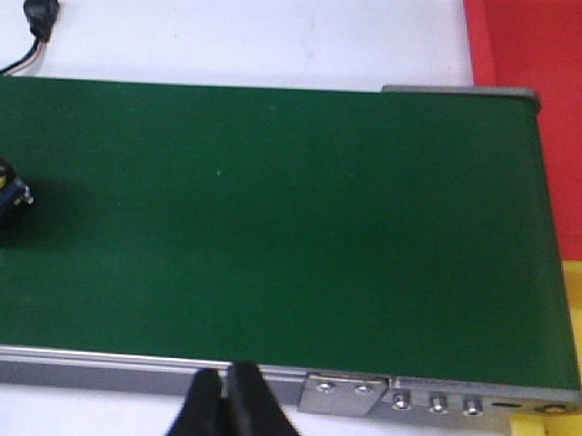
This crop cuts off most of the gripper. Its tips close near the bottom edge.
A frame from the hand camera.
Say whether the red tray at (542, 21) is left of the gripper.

No

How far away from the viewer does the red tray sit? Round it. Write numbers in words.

Forty-two centimetres

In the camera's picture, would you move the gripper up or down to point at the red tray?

Up

